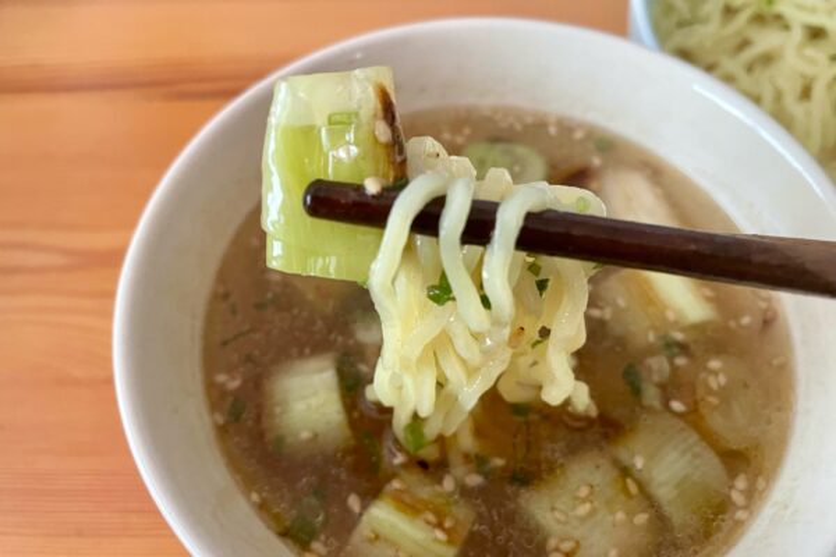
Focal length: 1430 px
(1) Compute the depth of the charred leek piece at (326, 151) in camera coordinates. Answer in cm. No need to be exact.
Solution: 24 centimeters.
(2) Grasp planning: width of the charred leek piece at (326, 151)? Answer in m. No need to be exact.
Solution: 0.02 meters.
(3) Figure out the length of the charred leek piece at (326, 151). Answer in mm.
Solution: 34 millimeters.
